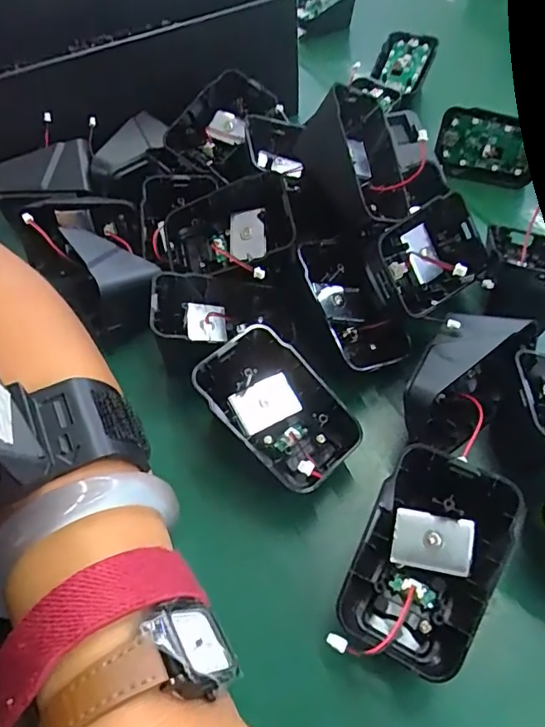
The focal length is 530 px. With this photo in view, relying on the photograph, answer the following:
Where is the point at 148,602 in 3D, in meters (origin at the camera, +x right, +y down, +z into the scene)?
(-0.035, 0.067, 0.148)

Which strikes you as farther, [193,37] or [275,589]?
[193,37]

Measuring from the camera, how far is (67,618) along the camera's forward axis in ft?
0.46

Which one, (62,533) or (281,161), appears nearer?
(62,533)

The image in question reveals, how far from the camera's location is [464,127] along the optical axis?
0.37m

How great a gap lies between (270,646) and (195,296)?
160mm

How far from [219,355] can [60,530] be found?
96mm

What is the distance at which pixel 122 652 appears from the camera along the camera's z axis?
139 millimetres

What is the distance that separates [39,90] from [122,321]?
177mm

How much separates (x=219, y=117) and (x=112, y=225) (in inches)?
3.97

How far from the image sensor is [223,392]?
0.758ft

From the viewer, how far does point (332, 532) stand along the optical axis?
226mm

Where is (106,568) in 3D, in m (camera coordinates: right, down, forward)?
(-0.048, 0.059, 0.153)

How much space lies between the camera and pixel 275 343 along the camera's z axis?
0.768ft

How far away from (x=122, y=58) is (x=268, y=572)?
0.32m

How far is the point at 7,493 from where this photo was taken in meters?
0.14

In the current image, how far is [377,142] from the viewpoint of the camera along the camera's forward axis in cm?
27.9

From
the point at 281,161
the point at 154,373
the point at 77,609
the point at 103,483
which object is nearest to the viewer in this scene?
the point at 77,609

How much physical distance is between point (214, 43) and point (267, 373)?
0.26 m

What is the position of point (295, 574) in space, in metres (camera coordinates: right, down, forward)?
(0.009, 0.086, 0.216)

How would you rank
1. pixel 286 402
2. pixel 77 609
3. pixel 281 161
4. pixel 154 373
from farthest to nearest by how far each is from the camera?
pixel 281 161 → pixel 154 373 → pixel 286 402 → pixel 77 609

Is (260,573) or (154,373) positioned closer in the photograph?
(260,573)

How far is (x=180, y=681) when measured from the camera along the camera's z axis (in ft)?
0.45
